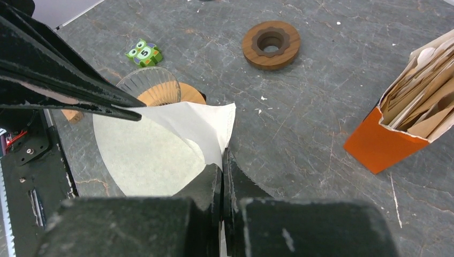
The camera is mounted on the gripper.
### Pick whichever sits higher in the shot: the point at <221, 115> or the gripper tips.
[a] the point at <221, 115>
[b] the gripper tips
[a]

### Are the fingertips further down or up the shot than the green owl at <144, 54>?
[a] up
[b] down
[b]

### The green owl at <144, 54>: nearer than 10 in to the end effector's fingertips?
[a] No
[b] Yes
[a]

